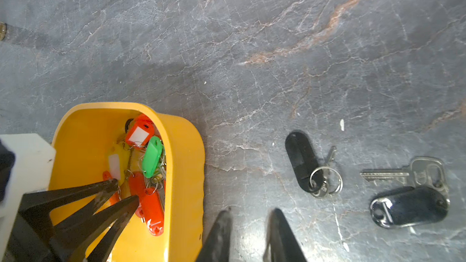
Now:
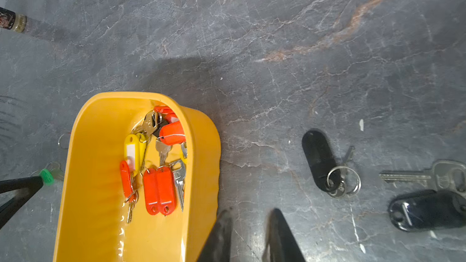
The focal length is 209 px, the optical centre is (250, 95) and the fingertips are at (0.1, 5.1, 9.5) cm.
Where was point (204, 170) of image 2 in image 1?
[186, 178]
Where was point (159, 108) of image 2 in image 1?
[142, 115]
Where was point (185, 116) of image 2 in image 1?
[164, 125]
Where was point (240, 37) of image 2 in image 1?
[223, 40]
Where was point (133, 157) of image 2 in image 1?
[116, 166]
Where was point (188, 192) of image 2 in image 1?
[168, 202]
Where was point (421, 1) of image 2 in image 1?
[396, 0]
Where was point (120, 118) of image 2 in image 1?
[102, 128]
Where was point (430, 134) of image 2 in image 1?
[407, 132]
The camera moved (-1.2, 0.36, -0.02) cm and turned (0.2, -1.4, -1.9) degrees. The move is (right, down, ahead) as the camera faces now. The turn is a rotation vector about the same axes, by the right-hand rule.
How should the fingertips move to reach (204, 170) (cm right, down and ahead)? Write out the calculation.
Match in image 1: (186, 178)
Lens distortion: small
Corrected for the turn = (186, 178) rotated by (-0.2, 1.4, 1.9) degrees = (189, 176)
Shift in x = 189 - 204 = -15 px
Pixels from centre = 189 - 250 = -61 px
Depth = (focal length × move right - pixels from centre × move ahead) / shift = (209 × (-1.2) - (-61) × (-0.02)) / (-15) = (-250.8 - 1.22) / (-15) = -252.02 / (-15) = 16.8 cm
Right of the camera ≈ -3.7 cm
Down from the camera ≈ 5.6 cm
From the fingertips = (right, down, depth) - fingertips = (-3.7, 5.6, 16.8) - (0.1, 5.1, 9.5) = (-3.8, 0.5, 7.3) cm
Between the fingers? no
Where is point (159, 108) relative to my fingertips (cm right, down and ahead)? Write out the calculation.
Match in image 1: (142, 115)
Lens distortion: small
Corrected for the turn = (142, 115) rotated by (-0.2, 1.4, 1.9) degrees = (148, 112)
Shift in x = 148 - 159 = -11 px
Pixels from centre = 148 - 250 = -102 px
Depth = (focal length × move right - pixels from centre × move ahead) / shift = (209 × (-1.2) - (-102) × (-0.02)) / (-11) = (-250.8 - 2.04) / (-11) = -252.84 / (-11) = 23.0 cm
Right of the camera ≈ -9.9 cm
Down from the camera ≈ 1.3 cm
From the fingertips = (right, down, depth) - fingertips = (-9.9, 1.3, 23.0) - (0.1, 5.1, 9.5) = (-10.0, -3.8, 13.5) cm
Between the fingers? no
